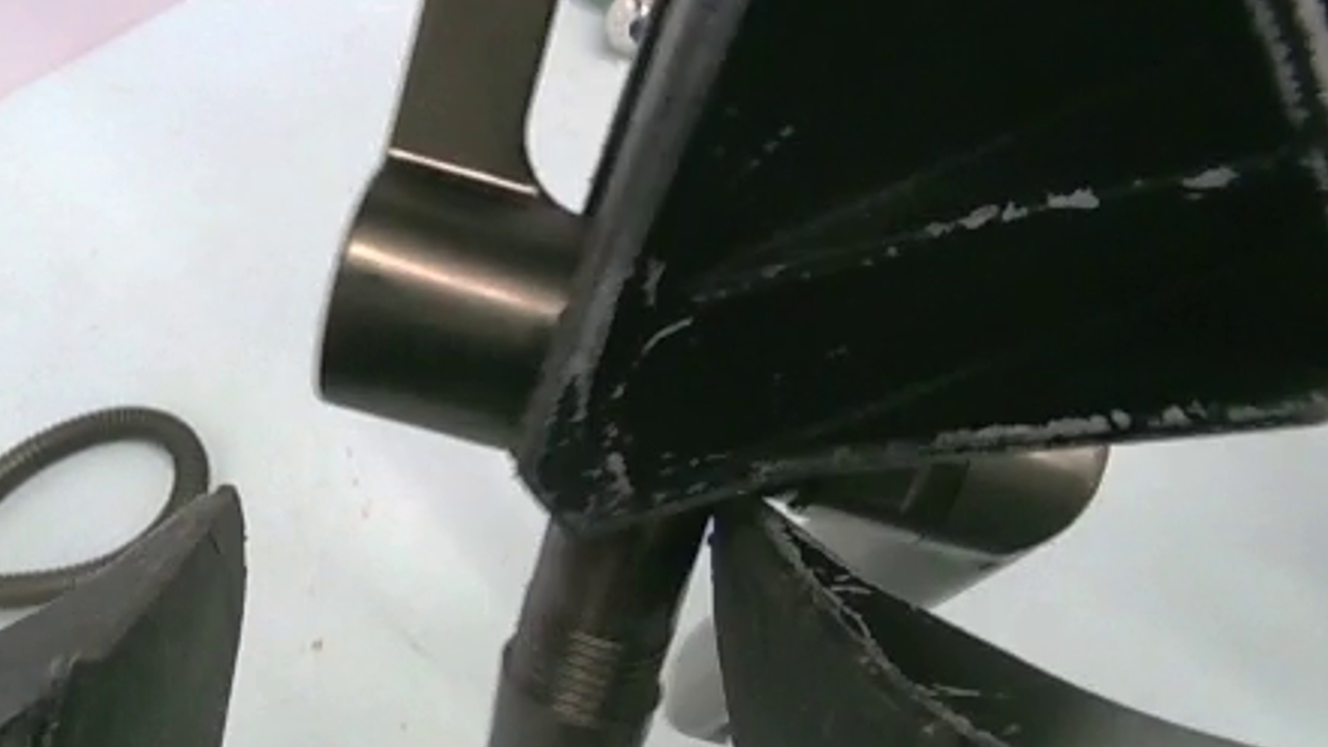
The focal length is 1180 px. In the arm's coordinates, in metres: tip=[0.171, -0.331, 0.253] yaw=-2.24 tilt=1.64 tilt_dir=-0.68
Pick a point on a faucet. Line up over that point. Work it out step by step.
Faucet: at (441, 287)
Where the gripper would land: (480, 522)
Offset right in the picture: about 0.001 m
Offset up in the picture: about 0.007 m
Picture right, in the arm's axes = (cos(yaw), sin(yaw)) = (cos(-2.24), sin(-2.24)) = (-0.620, -0.784)
Picture up, in the arm's axes = (-sin(yaw), cos(yaw)) = (0.784, -0.620)
Move = offset right * picture right + offset up * picture up = 0.001 * (-0.620, -0.784) + 0.007 * (0.784, -0.620) = (0.005, -0.005) m
New position = tip + move = (0.171, -0.331) + (0.005, -0.005) = (0.176, -0.336) m
Length of the move = sqrt(0.005^2 + (-0.005)^2) = 0.007 m
Lined up before moving (within 0.02 m)? 0.007 < 0.02, so yes
